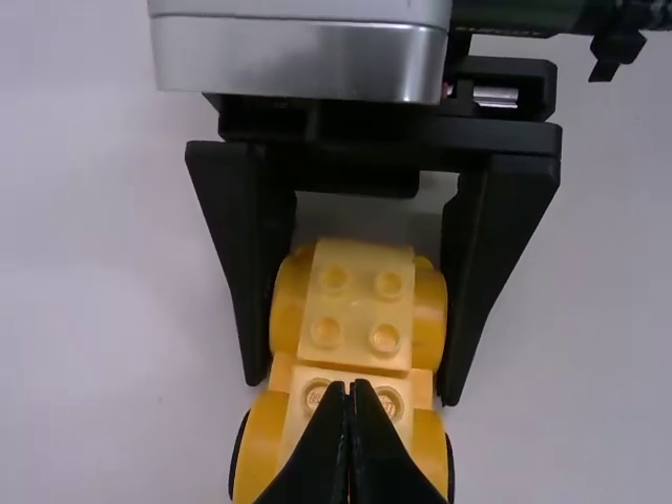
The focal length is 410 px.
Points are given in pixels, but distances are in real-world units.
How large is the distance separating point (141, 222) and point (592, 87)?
0.247m

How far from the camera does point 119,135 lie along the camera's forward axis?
205 mm

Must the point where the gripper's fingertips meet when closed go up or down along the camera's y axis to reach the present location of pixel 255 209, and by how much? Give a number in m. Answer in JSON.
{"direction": "up", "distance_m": 0.048}

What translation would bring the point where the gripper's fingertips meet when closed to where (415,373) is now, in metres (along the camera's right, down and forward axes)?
(0.021, 0.001, 0.028)

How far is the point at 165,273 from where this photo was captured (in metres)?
0.167

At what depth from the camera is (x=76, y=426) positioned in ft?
0.455

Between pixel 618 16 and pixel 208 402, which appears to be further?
pixel 208 402

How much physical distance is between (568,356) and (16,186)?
0.818 feet

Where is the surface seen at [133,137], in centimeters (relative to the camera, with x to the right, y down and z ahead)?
(-10.6, -6.0, 20.4)

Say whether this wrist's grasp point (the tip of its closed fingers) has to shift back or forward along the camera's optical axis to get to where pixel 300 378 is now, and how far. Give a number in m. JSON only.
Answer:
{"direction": "forward", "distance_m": 0.018}

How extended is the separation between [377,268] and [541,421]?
8.1 cm

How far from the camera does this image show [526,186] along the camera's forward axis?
106 mm

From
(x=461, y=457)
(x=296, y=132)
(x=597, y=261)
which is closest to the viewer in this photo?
(x=296, y=132)

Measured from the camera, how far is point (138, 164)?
196 mm

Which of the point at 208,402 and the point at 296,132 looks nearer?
the point at 296,132

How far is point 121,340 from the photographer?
0.154 m

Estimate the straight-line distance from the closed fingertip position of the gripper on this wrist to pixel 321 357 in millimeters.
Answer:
21

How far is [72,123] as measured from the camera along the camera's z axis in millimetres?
208

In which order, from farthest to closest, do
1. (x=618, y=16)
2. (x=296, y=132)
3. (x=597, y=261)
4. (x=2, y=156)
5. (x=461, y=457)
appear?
(x=2, y=156) > (x=597, y=261) > (x=461, y=457) > (x=296, y=132) > (x=618, y=16)

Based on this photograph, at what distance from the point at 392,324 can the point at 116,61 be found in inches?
8.96

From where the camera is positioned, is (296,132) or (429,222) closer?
(296,132)

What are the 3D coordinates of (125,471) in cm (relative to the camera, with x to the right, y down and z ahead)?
(-7.2, 7.0, 13.2)

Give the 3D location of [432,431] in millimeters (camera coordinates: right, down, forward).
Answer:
(24, 49, 114)

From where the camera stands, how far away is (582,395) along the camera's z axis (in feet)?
0.479

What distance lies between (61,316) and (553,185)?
0.177 meters

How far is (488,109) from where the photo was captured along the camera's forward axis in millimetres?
113
